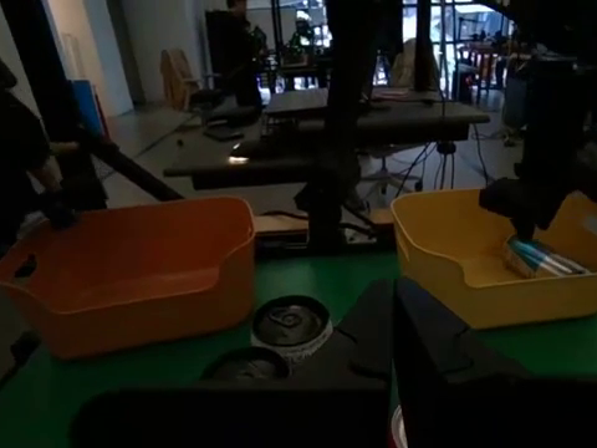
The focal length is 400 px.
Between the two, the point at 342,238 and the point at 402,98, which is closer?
the point at 342,238

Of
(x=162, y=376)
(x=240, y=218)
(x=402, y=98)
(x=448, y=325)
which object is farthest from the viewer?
(x=402, y=98)

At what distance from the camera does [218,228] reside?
61.7 cm

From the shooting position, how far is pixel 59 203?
20.02 inches

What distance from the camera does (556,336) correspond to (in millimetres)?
440

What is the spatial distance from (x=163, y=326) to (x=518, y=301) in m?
0.402

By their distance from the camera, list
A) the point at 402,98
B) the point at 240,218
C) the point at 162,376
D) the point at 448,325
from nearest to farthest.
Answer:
the point at 448,325 < the point at 162,376 < the point at 240,218 < the point at 402,98

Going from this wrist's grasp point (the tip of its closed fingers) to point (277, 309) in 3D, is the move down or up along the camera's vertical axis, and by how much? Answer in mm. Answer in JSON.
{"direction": "down", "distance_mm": 43}

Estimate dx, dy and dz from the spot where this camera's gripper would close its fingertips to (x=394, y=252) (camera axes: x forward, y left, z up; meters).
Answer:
(0.542, -0.137, -0.027)

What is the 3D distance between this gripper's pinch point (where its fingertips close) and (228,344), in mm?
413

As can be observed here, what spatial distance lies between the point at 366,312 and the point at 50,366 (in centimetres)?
52.5

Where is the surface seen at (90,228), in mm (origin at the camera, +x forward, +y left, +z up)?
(583, 282, -6)

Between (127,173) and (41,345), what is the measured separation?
255 millimetres

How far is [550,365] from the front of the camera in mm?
405

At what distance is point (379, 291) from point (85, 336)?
17.94 inches

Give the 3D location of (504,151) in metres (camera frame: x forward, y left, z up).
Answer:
(3.798, -2.031, 0.719)

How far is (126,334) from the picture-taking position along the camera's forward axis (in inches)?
18.41

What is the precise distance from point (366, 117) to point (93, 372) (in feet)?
2.653

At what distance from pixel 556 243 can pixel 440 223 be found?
6.51 inches

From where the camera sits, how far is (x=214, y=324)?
494mm

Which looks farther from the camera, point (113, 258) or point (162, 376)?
point (113, 258)

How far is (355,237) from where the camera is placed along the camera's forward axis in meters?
0.683

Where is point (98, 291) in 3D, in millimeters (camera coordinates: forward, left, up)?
(599, 279, -96)

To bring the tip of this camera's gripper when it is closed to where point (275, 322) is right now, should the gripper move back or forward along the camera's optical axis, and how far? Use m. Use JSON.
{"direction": "forward", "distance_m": 0.177}

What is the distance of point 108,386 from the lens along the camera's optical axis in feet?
1.472

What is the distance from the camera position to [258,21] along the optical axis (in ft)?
15.441
